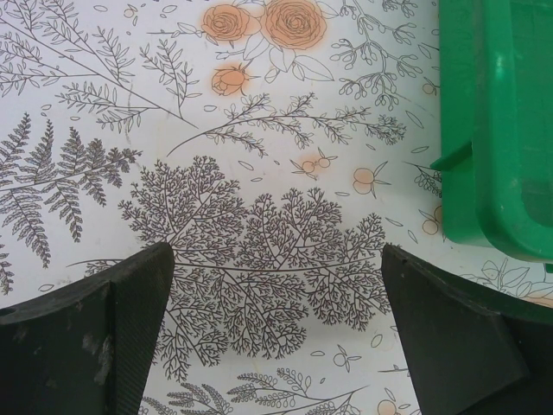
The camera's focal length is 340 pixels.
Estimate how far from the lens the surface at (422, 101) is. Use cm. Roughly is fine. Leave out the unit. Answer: 20
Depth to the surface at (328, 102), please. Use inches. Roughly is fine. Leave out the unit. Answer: 8
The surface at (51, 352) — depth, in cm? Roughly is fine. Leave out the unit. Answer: 6
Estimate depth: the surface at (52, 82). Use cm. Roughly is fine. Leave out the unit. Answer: 18
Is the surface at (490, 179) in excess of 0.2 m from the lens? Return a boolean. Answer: False
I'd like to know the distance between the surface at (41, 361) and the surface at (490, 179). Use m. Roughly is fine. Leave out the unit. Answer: 0.14
